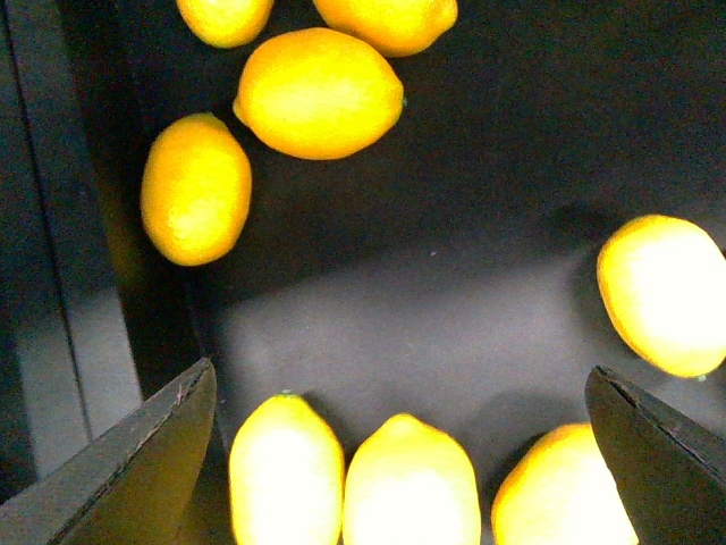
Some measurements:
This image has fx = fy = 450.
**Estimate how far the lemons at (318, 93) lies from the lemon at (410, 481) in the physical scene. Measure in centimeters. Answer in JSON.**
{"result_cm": 18.5}

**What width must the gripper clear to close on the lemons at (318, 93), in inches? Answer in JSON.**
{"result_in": 3.4}

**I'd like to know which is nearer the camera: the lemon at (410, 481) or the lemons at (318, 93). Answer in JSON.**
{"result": "lemon"}

